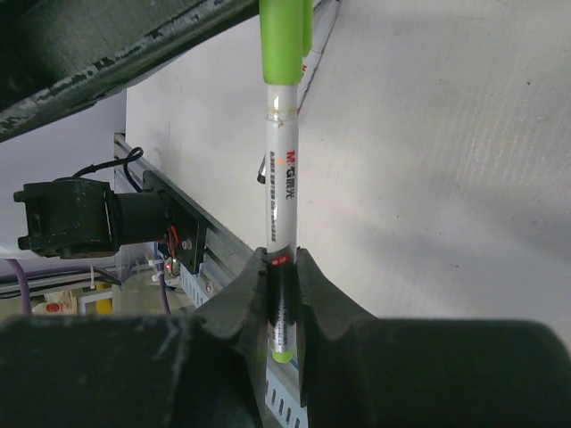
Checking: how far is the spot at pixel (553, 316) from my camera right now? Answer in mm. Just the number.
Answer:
130
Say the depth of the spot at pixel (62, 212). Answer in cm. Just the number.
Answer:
34.4
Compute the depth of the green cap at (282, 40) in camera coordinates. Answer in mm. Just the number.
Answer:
88
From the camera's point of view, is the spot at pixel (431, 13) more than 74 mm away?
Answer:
yes
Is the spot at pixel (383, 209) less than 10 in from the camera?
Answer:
yes
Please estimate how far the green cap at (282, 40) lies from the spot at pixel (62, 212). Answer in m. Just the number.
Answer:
0.342
